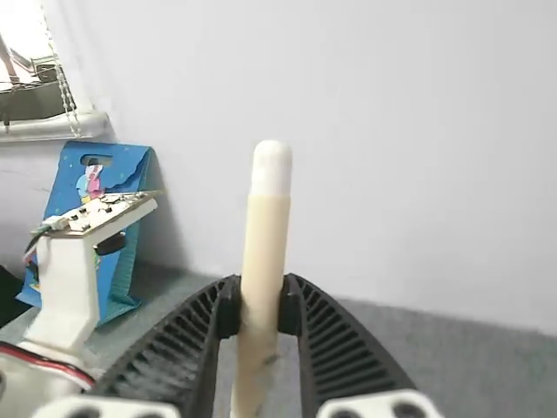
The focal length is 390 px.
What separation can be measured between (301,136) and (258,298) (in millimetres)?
374

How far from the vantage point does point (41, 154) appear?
0.71m

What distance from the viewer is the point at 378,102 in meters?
0.42

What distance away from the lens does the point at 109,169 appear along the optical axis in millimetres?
593

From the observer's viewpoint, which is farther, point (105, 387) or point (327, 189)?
point (327, 189)

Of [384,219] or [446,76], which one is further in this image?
[384,219]

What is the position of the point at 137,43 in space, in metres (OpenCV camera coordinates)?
(-0.196, -0.220, 0.521)

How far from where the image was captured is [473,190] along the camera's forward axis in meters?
0.42

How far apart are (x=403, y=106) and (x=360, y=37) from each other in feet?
0.27

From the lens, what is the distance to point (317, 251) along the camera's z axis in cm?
54.0

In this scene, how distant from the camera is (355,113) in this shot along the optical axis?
43.6 centimetres

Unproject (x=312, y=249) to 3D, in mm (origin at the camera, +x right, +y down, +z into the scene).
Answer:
(36, 55, 542)

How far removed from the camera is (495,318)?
45.9 cm

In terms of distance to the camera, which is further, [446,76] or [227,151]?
[227,151]

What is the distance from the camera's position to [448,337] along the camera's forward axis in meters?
0.45

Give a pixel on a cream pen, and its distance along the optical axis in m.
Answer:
[265,219], 0.121 m

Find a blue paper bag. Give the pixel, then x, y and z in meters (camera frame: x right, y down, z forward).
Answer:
(121,271), at (-0.235, 0.087, 0.560)

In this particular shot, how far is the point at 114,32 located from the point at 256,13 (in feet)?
0.72

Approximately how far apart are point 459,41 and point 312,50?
0.485 ft
